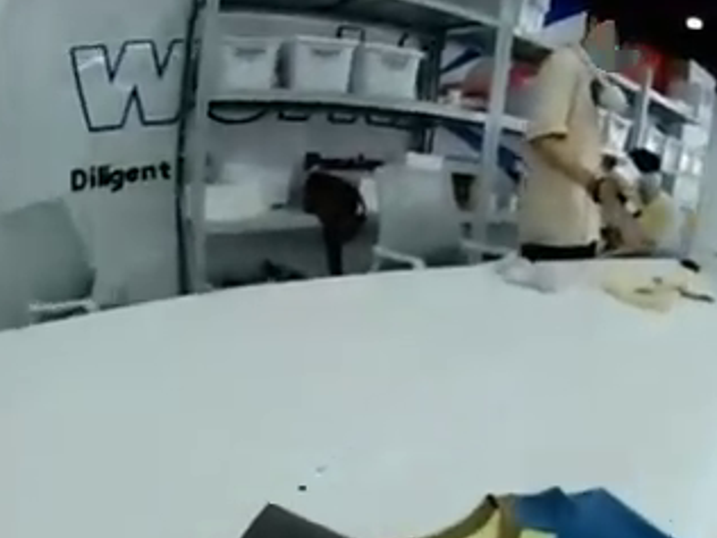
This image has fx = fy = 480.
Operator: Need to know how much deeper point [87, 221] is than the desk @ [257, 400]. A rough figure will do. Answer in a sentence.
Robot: The depth gap between the desk @ [257, 400] and the farther point [87, 221] is 158 centimeters.
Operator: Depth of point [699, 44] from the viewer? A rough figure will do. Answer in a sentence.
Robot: Point [699, 44] has a depth from the camera of 381 centimeters.
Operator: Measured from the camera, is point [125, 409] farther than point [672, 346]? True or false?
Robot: False.
